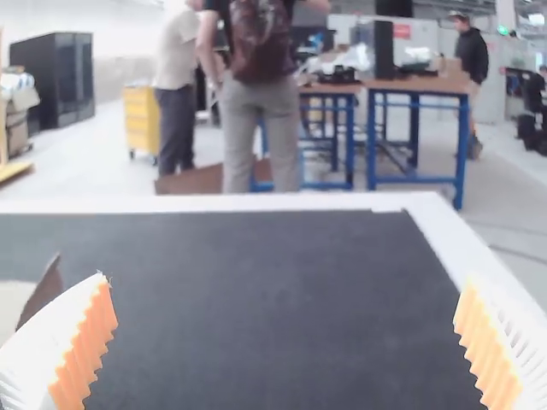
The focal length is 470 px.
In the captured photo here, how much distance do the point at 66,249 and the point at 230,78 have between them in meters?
1.667

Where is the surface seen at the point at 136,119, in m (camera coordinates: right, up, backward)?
(-1.663, 1.114, -5.146)

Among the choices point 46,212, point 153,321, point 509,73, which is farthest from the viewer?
point 509,73

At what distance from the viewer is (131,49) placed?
27.847 ft

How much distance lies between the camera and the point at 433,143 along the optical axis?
5651 mm

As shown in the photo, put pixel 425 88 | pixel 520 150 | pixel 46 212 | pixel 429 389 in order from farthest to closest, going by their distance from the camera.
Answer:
1. pixel 520 150
2. pixel 425 88
3. pixel 46 212
4. pixel 429 389

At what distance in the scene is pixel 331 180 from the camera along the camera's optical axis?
4235mm

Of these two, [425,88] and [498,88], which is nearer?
[425,88]

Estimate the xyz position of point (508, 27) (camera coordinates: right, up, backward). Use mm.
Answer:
(3973, 3259, -6603)

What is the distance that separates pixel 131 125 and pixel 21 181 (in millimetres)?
1510

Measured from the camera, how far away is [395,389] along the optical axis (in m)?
0.448

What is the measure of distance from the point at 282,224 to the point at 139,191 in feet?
11.181

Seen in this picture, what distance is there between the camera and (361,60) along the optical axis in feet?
10.667

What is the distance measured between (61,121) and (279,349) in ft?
25.192

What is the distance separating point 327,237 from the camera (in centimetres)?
87.4

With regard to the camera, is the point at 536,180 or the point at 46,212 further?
the point at 536,180

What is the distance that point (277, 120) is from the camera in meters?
2.415

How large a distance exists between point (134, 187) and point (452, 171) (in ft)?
10.167

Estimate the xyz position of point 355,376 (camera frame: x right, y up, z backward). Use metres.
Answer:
(0.081, -0.173, -0.475)

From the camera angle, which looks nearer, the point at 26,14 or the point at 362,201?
the point at 362,201

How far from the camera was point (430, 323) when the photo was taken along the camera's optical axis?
0.570m

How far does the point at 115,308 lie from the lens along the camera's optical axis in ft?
2.032

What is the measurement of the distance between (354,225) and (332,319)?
1.202 feet
